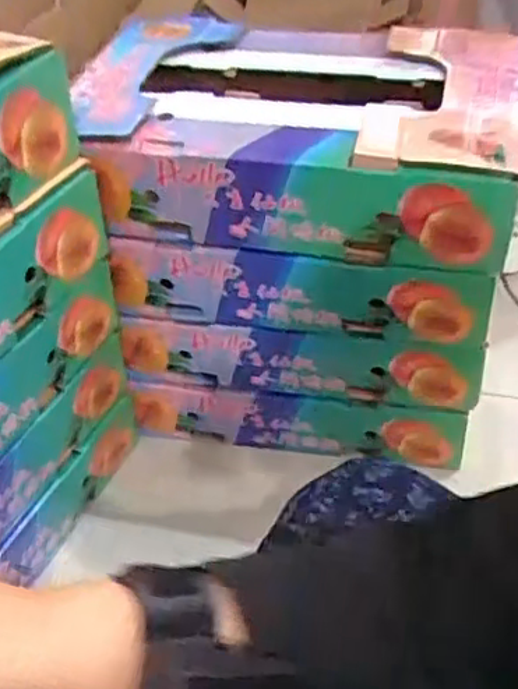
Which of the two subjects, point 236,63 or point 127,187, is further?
point 236,63

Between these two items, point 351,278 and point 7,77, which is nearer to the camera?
point 7,77

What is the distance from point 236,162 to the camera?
0.634 meters

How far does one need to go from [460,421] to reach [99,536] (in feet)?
1.295

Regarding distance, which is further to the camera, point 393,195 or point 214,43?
point 214,43

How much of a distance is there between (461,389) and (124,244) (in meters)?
0.357

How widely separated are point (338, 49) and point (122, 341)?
356mm

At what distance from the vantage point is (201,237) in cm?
69.9

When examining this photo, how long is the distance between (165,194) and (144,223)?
4.1 cm

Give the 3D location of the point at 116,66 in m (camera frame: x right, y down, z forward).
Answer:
(-0.134, -0.261, 0.744)

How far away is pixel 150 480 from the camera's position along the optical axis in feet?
2.796

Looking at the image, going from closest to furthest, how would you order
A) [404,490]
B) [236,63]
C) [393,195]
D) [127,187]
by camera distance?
[404,490] < [393,195] < [127,187] < [236,63]

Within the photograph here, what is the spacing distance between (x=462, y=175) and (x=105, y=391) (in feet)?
1.414

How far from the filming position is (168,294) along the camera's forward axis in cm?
75.7

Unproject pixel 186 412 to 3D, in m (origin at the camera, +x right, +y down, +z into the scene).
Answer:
(-0.082, 0.077, 0.875)

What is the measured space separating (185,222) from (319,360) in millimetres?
198

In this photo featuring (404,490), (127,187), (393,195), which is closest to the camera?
(404,490)

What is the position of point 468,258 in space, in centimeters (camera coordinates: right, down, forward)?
(17.3, -7.0, 64.4)

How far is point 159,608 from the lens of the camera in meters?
0.302

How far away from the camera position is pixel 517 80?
69.0cm

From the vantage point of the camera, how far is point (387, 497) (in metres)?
0.530

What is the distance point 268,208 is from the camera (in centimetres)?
65.5

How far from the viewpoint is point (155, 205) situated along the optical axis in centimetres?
68.6
